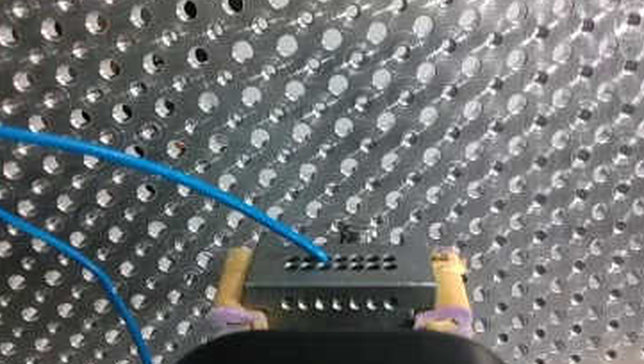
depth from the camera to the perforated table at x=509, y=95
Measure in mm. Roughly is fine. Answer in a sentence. The depth is 252 millimetres.
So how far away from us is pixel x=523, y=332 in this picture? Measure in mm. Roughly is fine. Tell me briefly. Close to 298 millimetres.
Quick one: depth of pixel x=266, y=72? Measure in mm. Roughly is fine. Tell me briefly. Maybe 250 millimetres.
